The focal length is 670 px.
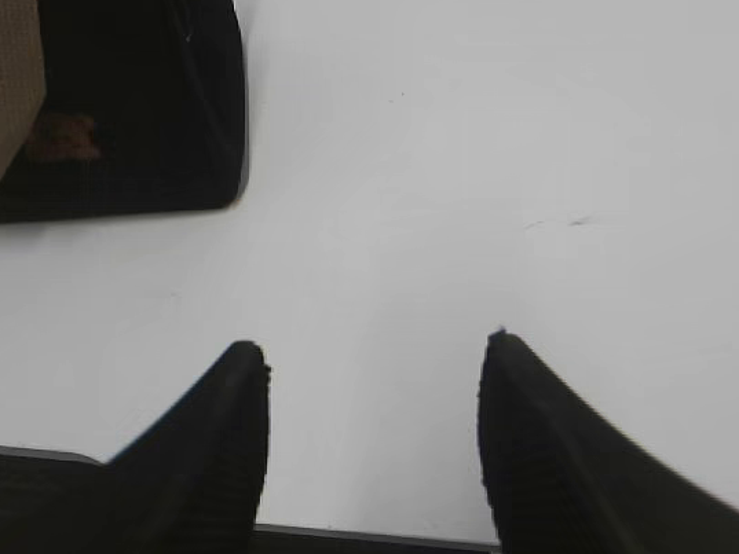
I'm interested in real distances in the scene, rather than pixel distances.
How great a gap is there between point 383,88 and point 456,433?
0.240 m

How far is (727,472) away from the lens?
0.318 metres

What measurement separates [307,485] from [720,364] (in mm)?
216

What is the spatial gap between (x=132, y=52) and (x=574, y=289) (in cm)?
25.4

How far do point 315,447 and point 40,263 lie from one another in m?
0.190

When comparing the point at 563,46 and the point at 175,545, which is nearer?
the point at 175,545

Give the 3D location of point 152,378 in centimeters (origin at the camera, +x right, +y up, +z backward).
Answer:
(-11.0, -5.1, -34.7)

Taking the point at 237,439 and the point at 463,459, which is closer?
the point at 237,439

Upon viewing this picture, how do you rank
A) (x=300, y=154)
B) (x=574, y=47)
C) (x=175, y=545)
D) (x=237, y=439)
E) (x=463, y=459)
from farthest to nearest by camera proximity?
(x=574, y=47) → (x=300, y=154) → (x=463, y=459) → (x=237, y=439) → (x=175, y=545)

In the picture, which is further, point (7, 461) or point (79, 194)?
point (79, 194)

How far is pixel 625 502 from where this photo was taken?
0.072 m

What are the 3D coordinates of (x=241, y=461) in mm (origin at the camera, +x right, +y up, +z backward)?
(-19, -27, -101)

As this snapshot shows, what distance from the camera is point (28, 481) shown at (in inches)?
12.74

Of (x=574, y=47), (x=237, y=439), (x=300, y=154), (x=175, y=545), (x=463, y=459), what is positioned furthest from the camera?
(x=574, y=47)

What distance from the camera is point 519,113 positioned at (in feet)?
1.440

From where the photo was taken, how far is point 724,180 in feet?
1.336

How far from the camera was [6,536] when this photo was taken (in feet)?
0.220

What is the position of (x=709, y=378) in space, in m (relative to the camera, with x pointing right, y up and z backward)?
(0.171, -0.051, -0.342)

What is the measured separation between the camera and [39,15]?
0.289m

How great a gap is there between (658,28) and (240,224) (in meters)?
0.330

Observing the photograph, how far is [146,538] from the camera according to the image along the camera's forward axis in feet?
0.215

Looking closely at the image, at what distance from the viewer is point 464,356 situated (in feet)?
1.149

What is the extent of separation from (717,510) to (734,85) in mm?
457
